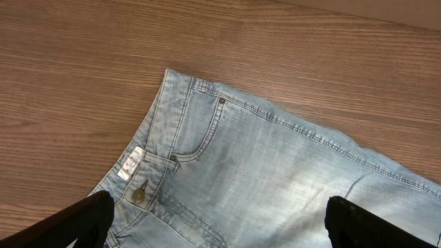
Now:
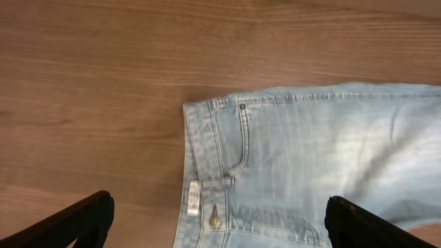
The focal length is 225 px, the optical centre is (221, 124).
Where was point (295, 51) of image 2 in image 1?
[282, 54]
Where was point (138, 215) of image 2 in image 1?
hidden
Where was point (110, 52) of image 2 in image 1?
[81, 47]
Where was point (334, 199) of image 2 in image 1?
on the gripper
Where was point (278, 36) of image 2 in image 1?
[266, 38]
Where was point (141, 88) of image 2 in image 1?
[116, 88]
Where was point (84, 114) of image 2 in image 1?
[49, 115]
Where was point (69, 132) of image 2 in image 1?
[32, 136]
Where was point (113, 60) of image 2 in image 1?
[84, 57]
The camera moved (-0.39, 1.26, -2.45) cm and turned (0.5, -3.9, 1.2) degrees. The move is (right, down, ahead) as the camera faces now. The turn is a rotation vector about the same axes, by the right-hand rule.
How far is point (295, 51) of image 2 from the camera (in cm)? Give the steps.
In image 1: (282, 54)
Lens distortion: small
With the camera's turn undone = (282, 54) rotated by (-0.5, 3.9, -1.2) degrees = (297, 53)
Parallax in x = 297 - 295 = 2 px, too small to triangulate
Depth ≈ 38.0 cm
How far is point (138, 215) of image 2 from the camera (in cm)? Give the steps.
In image 1: hidden, so can't triangulate
Depth ≈ 36.2 cm
